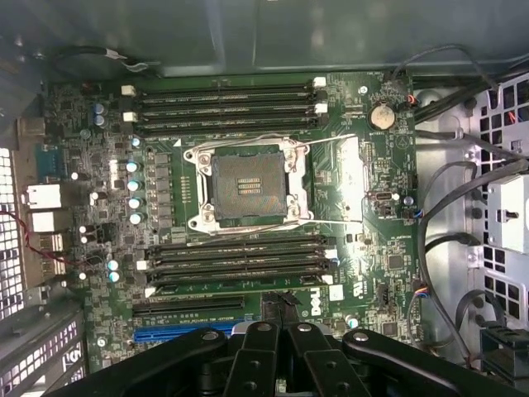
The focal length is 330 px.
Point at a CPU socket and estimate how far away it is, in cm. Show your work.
Pixel: (250, 190)
Endpoints: (198, 189), (302, 182)
Span in the image = sqrt((302 - 198)^2 + (189 - 182)^2) = 104 px
Real span: about 8.4 cm
Depth = focal length * real span / span in the image = 330 * 8.4 / 104 = 26.7 cm
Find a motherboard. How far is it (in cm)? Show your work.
Pixel: (217, 198)
Endpoints: (40, 229), (416, 203)
Span in the image = sqrt((416 - 40)^2 + (229 - 203)^2) = 377 px
Real span: about 29.5 cm
Depth = focal length * real span / span in the image = 330 * 29.5 / 377 = 25.8 cm
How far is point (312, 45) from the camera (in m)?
0.221
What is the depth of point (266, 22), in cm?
18.9
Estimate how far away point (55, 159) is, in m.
0.256
